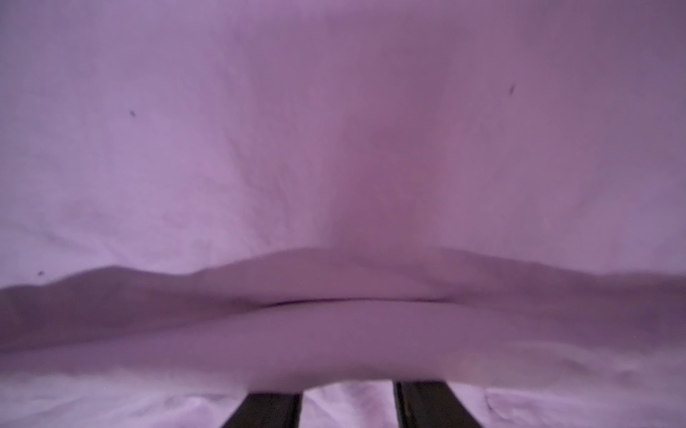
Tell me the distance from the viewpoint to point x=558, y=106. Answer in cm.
7.3 centimeters
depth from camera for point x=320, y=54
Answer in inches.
2.6 inches
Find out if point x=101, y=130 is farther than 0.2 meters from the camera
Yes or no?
no
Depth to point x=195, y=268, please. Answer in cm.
9.0 centimeters
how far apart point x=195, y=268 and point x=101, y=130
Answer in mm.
49 millimeters
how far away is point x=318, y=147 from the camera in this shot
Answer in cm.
7.7 centimeters
